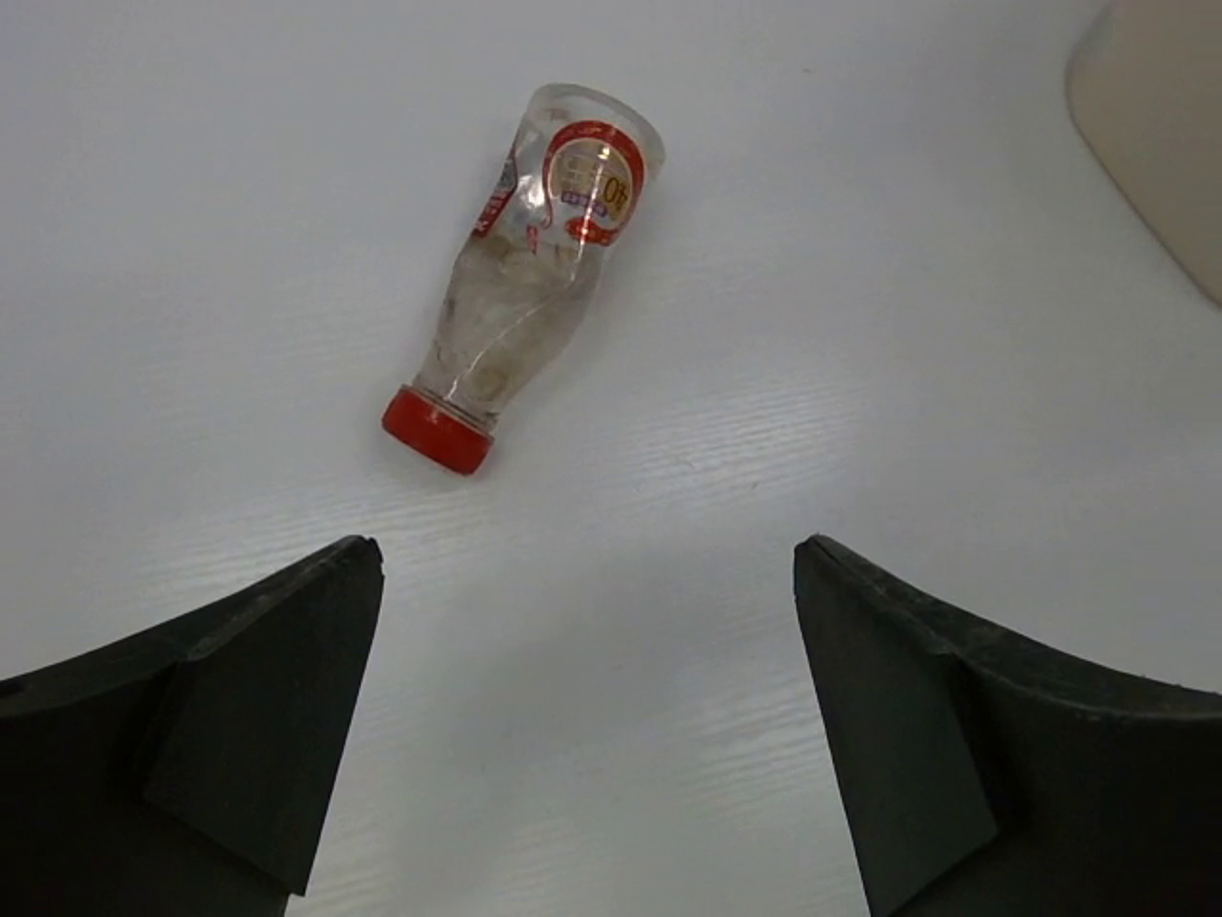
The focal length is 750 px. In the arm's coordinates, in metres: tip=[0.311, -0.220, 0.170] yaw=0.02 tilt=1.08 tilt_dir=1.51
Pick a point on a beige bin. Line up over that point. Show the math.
Beige bin: at (1148, 65)
Spot straight below the gripper: (548, 580)
Error right in the picture ≈ 0.248 m
Error up in the picture ≈ 0.213 m
Picture right, in the arm's axes = (cos(yaw), sin(yaw)) = (cos(0.02), sin(0.02)) = (1.000, 0.020)
Picture up, in the arm's axes = (-sin(yaw), cos(yaw)) = (-0.020, 1.000)
Move = error right · picture right + error up · picture up = 0.248 · (1.000, 0.020) + 0.213 · (-0.020, 1.000) = (0.244, 0.218) m
Goal = tip + move = (0.311, -0.220) + (0.244, 0.218) = (0.555, -0.002) m
Length of the move = √(0.244² + 0.218²) = 0.327 m
Lined up before moving (within 0.02 m)? 0.327 ≥ 0.02, so no
